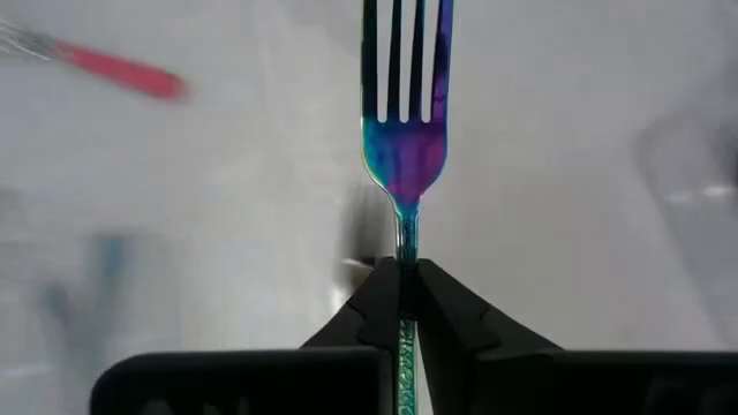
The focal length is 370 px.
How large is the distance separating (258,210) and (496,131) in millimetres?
175

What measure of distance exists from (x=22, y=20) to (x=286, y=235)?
31.5 centimetres

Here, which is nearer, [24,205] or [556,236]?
[556,236]

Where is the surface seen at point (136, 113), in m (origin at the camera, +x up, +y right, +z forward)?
(0.079, -0.192, 0.301)

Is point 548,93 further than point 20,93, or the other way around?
point 20,93

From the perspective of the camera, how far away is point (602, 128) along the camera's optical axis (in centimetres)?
23.9

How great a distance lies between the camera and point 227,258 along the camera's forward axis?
0.270 metres

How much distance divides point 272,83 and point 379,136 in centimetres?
21.2

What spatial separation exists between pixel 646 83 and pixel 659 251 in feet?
0.356

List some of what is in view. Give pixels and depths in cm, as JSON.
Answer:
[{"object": "red-handled fork", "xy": [115, 69], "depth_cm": 30.6}]

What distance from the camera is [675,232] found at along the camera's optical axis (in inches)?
8.78

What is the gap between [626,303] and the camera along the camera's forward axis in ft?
0.724

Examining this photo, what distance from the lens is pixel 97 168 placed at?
0.982ft

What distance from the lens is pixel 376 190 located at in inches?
10.09

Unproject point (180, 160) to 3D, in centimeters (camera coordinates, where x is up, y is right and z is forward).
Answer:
(3.9, -14.9, 28.8)

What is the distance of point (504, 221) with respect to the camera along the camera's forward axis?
24.2 cm

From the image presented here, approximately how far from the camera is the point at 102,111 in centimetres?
30.6
